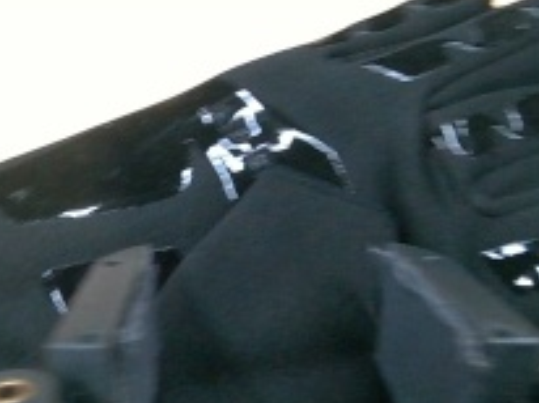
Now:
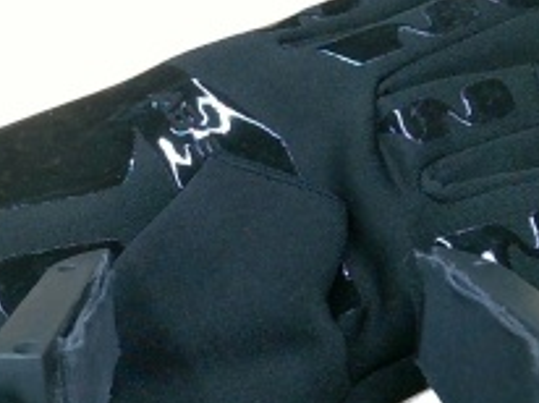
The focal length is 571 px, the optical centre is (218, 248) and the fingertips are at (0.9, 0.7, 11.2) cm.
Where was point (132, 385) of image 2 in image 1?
[191, 389]
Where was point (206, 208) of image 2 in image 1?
[261, 220]
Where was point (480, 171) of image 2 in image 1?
[528, 185]
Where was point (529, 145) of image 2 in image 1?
out of view
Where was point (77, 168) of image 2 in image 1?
[135, 179]
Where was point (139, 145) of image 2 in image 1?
[194, 157]
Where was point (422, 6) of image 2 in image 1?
[468, 21]
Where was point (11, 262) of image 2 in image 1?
[75, 270]
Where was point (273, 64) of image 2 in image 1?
[323, 79]
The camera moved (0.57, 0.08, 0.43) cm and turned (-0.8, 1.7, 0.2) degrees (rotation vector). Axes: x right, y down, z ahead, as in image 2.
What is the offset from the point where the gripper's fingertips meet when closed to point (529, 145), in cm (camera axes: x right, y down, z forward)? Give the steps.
Match in image 1: out of view, so can't triangulate
Depth ≈ 13.3 cm
Right of the camera = (x - centre x) · depth / focal length = (529 - 218) · 13.3 / 571 = 7.2 cm
Down from the camera = (y - centre y) · depth / focal length = (145 - 248) · 13.3 / 571 = -2.4 cm
From the fingertips = (right, down, depth) - fingertips = (7.2, -2.4, 13.3) - (0.9, 0.7, 11.2) = (6.3, -3.1, 2.1) cm
Between the fingers? no
